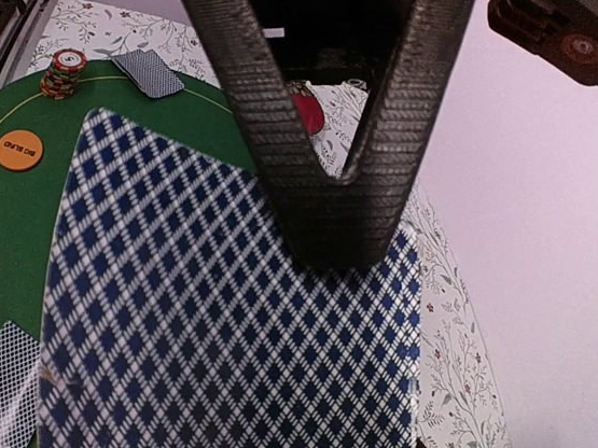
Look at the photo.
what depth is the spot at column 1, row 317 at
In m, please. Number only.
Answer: 0.207
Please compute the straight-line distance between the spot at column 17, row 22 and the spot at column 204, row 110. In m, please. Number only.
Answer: 0.299
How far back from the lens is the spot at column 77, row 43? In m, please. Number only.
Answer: 0.380
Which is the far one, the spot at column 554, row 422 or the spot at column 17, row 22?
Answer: spot at column 554, row 422
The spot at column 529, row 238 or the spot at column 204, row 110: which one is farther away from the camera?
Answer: spot at column 529, row 238
